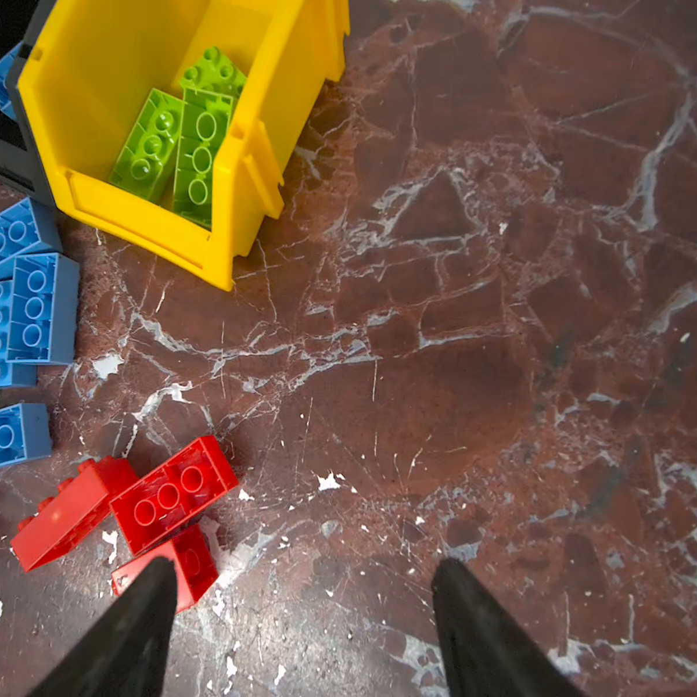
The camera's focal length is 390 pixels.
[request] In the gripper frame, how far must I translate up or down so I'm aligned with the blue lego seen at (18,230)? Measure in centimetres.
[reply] 3.8 cm up
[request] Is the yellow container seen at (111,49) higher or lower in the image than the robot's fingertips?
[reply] higher
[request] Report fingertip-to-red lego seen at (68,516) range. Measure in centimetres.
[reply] 17.9 cm
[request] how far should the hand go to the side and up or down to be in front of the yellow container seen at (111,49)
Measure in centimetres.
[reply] 10.9 cm left and 13.1 cm up
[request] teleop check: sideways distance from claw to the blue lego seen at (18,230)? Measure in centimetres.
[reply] 18.9 cm left
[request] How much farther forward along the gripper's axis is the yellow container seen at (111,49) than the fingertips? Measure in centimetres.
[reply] 20.5 cm
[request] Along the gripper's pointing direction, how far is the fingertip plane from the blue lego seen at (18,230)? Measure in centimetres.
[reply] 20.0 cm
